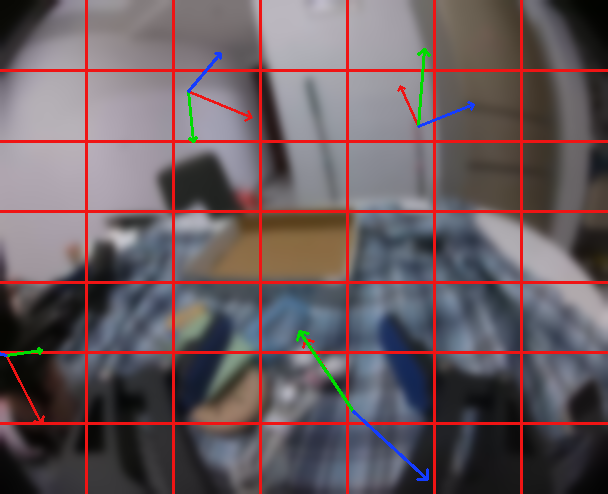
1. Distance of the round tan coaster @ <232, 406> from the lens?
15.7 centimetres
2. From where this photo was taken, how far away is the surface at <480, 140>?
65.4 centimetres
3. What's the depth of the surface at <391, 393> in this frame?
15.6 centimetres
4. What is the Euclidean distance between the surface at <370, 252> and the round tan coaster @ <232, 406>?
27.0 centimetres
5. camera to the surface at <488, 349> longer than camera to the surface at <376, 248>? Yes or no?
No
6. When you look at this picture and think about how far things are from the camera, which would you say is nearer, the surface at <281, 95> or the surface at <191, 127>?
The surface at <281, 95>
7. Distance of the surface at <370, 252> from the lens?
33.5 centimetres
